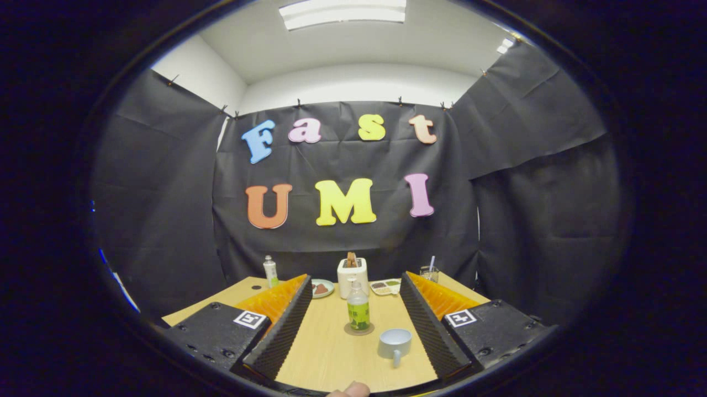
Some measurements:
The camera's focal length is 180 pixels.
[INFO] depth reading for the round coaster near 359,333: 37.0 cm.
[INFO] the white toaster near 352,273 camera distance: 62.7 cm.
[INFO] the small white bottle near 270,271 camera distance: 67.0 cm.
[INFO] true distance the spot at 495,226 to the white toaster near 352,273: 89.4 cm.
